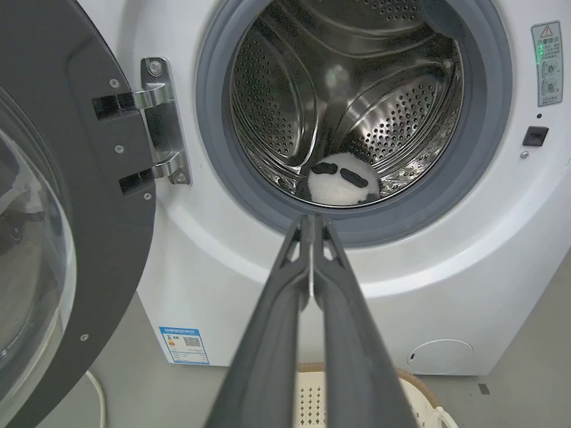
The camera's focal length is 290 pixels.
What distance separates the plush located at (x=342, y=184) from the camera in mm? 517 mm
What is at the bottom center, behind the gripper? It is a light-colored basket with small holes and a brown rim.
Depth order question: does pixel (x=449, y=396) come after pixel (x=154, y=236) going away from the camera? yes
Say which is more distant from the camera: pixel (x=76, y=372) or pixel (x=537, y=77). pixel (x=76, y=372)
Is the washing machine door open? Yes, it is.
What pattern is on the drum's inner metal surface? Small round holes
